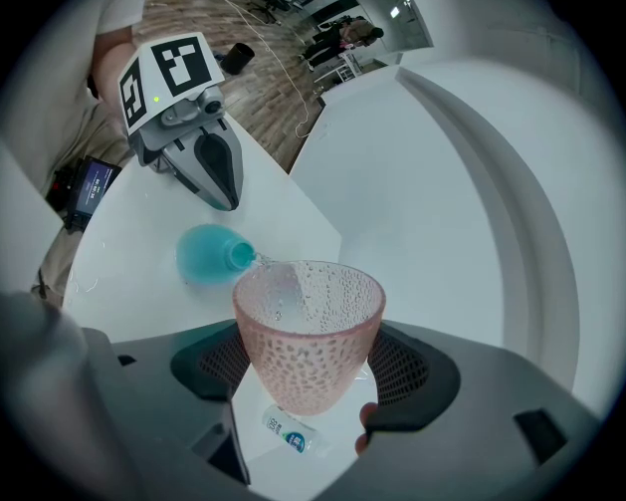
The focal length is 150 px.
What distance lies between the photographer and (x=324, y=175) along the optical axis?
1028 millimetres

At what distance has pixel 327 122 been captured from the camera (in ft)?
5.399

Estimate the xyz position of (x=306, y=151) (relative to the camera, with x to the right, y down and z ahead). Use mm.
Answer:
(-72, -1079, 1466)

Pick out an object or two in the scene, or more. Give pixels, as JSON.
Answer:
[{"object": "pink dimpled cup", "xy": [308, 322]}]

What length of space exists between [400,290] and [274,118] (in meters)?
1.984

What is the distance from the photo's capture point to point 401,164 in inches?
27.11

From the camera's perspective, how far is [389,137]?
0.845m

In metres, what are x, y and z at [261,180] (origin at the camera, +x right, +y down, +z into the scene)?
(-0.114, -0.154, 0.303)

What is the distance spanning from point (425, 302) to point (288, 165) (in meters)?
1.669

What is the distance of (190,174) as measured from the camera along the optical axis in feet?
0.384

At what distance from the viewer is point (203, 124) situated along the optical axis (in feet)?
0.363

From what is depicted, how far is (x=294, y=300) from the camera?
0.108 metres

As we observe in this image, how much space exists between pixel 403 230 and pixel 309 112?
248.2 centimetres

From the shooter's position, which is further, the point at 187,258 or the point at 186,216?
the point at 186,216

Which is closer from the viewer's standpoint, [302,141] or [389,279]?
[389,279]

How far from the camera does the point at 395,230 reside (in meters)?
0.563

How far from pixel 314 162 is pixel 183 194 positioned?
49.60 inches

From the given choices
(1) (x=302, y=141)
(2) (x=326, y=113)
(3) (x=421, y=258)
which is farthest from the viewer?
(2) (x=326, y=113)
